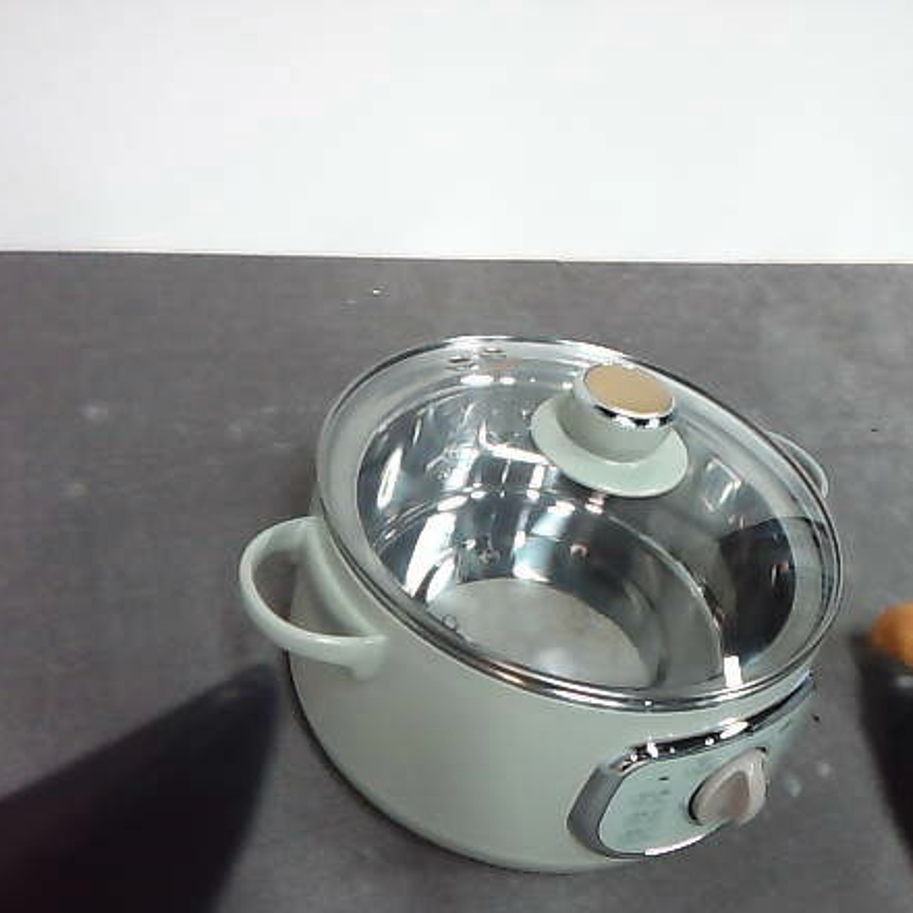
> Which sideways nudge to the knob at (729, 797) is the risky one with the lid nearby, right or left from the camera's view?
Left.
> As a shutter curtain closes across the frame starting from the right, which is hidden last, the lid or the knob?
The lid.
> When packing a bag, which of the lid or the knob is the bulkier item to fit in?
The lid.
> Does the lid need a smaller clear spot on the shelf than the knob before the robot sets it down?
No.
